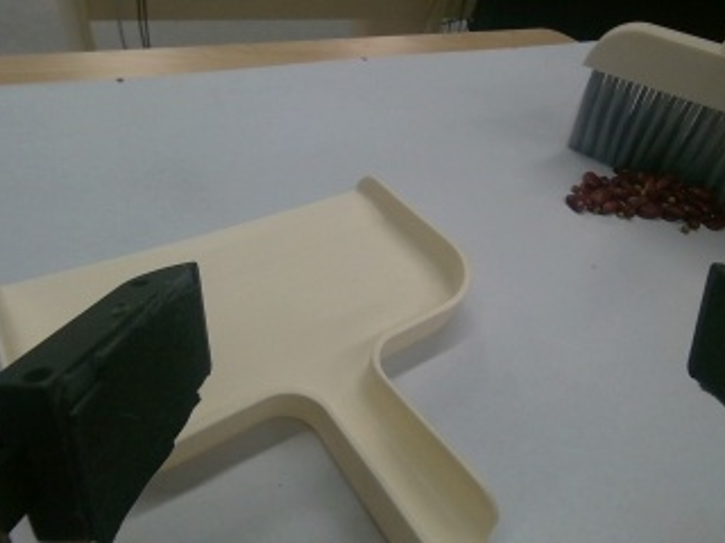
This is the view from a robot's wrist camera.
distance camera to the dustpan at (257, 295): 21.4 cm
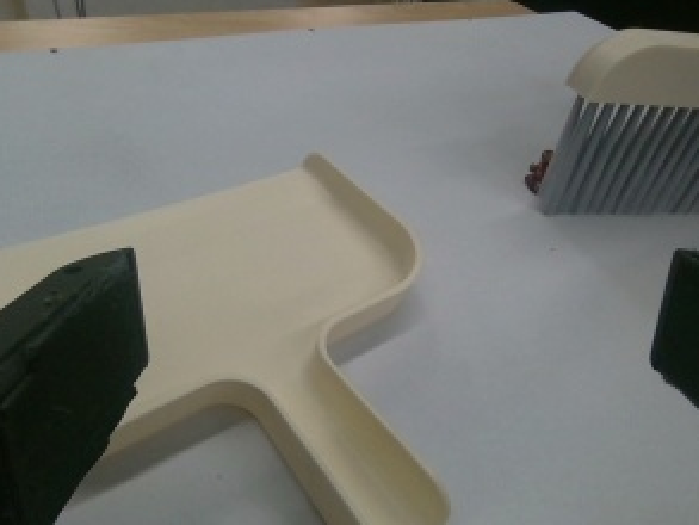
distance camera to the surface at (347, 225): 24.5 cm
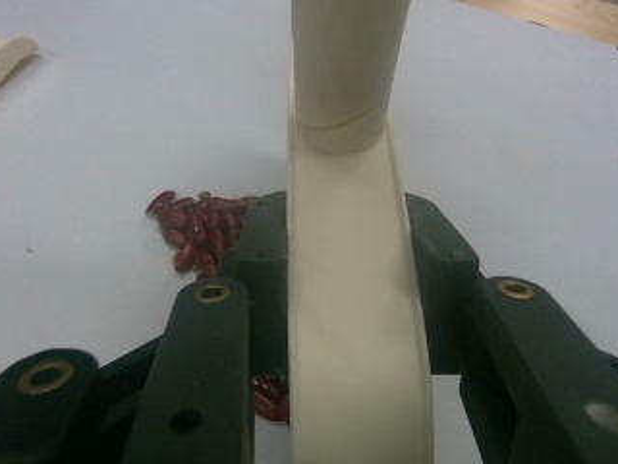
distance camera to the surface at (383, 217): 8.7 cm
